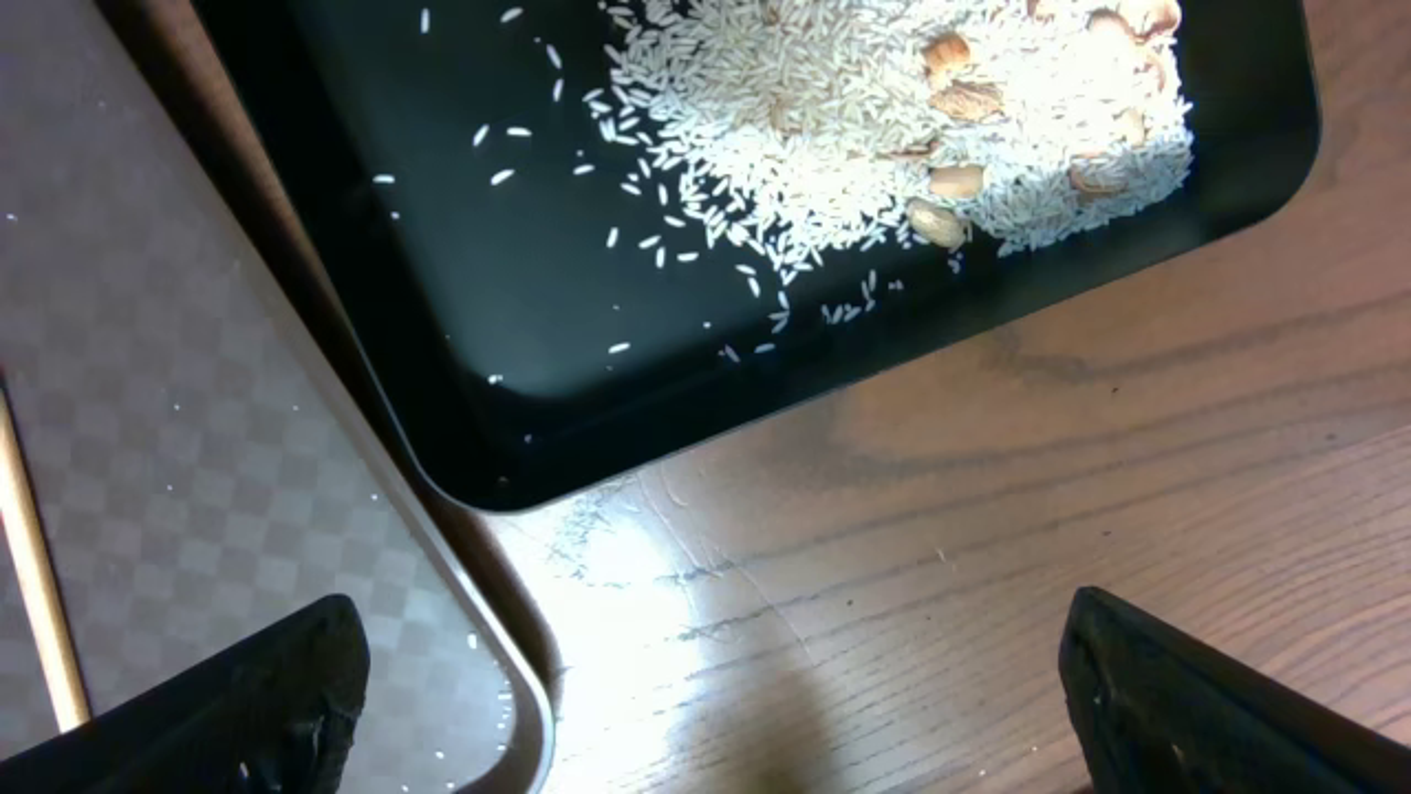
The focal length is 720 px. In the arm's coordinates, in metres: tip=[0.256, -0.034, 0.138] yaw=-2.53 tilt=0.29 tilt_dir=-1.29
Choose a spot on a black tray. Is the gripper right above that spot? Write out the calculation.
Black tray: pixel (481, 285)
Where the gripper would land: (662, 452)
Offset right in the image: about -0.056 m
Offset up in the image: about 0.048 m
Image right, in the arm's axes = (cos(yaw), sin(yaw)) = (cos(-2.53), sin(-2.53)) = (-0.819, -0.574)
Image up, in the arm's axes = (-sin(yaw), cos(yaw)) = (0.574, -0.819)
Move = offset right * image right + offset up * image up = -0.056 * (-0.819, -0.574) + 0.048 * (0.574, -0.819) = (0.073, -0.007) m
New position = tip + move = (0.256, -0.034) + (0.073, -0.007) = (0.329, -0.041) m
Distance to move = sqrt(0.073^2 + (-0.007)^2) = 0.073 m
Lined up (within 0.02 m)? 0.073 >= 0.02, so no
